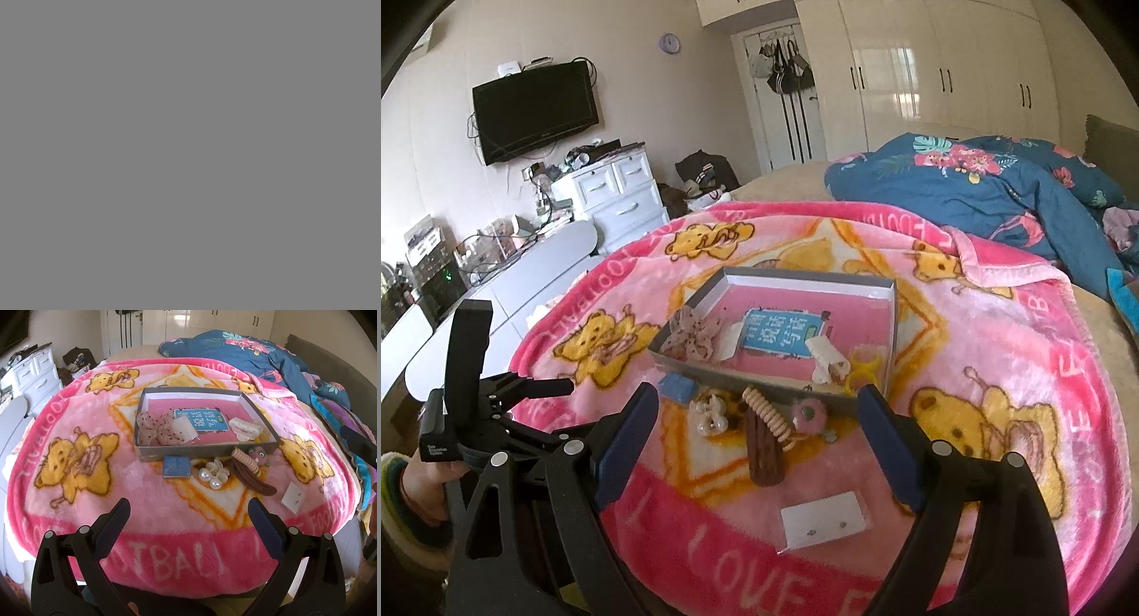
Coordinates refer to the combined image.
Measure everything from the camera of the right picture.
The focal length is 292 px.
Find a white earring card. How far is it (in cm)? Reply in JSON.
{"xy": [824, 520], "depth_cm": 18.8}
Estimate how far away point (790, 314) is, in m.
0.439
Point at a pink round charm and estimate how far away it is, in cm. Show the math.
Pixel: (807, 413)
Edge pixels: (790, 417), (827, 417)
Apparent size = 827 − 790 = 37 px
Actual size ≈ 3.5 cm
Distance from the camera = focal length × actual size ÷ apparent size = 292 × 3.5 ÷ 37 = 27.6 cm
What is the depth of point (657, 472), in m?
0.262
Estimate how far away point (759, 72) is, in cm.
250.0
